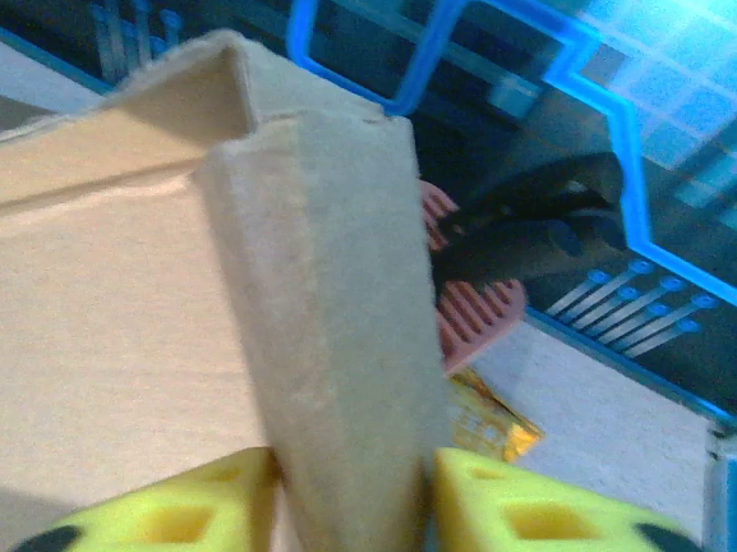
the yellow packet at (x=487, y=428) forward distance from tips along the gripper's pointing direction - 29.8 cm
left or right from the jaws to the yellow packet at (x=487, y=428) - right
